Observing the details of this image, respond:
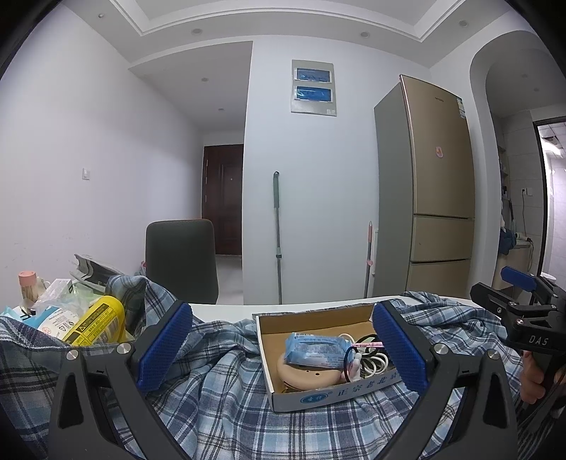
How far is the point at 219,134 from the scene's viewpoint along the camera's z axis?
3.80m

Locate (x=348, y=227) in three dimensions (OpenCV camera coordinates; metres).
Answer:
(0.457, -0.080, 1.456)

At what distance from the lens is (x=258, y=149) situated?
1.38 meters

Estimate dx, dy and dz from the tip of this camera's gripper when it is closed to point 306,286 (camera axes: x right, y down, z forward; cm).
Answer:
(16.7, 30.2, 137.2)

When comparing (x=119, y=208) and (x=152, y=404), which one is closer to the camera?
(x=152, y=404)

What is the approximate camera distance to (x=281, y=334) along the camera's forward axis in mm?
365

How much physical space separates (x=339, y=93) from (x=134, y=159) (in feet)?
6.68

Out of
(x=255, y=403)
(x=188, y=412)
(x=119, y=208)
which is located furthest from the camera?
(x=119, y=208)

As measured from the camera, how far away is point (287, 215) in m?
1.44

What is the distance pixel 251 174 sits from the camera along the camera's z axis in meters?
1.40

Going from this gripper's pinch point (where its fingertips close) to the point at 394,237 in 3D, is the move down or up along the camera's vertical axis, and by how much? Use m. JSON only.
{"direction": "up", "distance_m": 0.042}

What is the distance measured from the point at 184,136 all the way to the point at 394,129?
3.07 m

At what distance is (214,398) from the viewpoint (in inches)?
7.74

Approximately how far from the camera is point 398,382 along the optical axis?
0.22m

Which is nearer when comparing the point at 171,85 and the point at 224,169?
the point at 171,85

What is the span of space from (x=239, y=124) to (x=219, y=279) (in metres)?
2.70

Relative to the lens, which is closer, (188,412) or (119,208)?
(188,412)

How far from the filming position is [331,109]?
1336mm

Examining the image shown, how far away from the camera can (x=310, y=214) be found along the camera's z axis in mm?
1441

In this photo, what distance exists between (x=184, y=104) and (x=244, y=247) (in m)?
2.50

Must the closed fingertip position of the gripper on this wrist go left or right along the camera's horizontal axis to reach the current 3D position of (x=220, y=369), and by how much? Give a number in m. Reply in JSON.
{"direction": "left", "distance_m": 0.079}

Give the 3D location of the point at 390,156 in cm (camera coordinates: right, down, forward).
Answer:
(68.0, -51.9, 118.2)

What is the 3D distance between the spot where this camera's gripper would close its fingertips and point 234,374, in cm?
17.7

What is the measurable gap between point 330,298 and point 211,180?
131.43 inches

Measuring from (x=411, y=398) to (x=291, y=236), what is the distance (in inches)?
50.90

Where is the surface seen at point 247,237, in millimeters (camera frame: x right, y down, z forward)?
(-237, -11, 1450)

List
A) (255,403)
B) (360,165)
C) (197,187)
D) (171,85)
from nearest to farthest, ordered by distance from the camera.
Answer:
(255,403) < (360,165) < (171,85) < (197,187)
